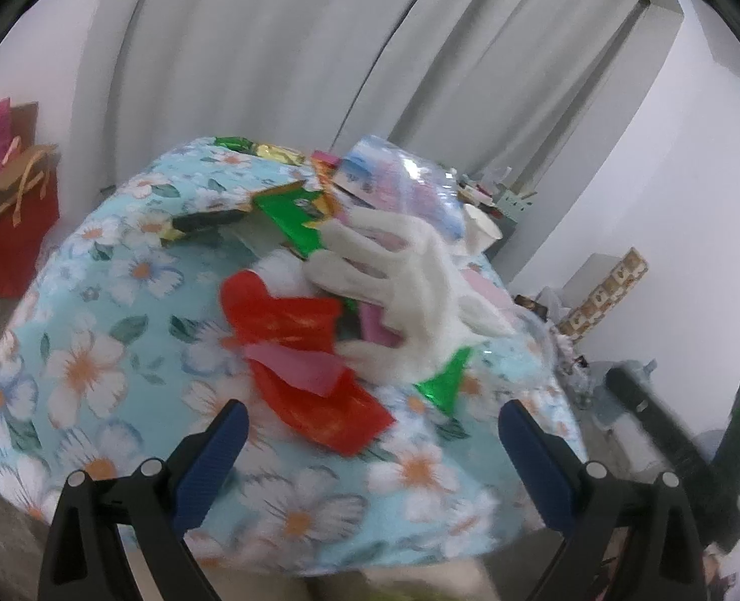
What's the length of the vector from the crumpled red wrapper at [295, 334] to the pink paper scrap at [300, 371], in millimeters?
They're about 25 millimeters apart.
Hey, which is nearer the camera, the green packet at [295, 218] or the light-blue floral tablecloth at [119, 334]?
The light-blue floral tablecloth, by the look of it.
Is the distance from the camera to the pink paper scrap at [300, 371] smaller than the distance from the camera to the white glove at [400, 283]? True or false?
True
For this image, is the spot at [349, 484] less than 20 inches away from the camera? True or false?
True
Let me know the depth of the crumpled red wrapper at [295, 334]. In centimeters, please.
Roughly 18.8 centimeters from the viewpoint.
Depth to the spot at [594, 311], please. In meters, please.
It's about 1.457 meters away.
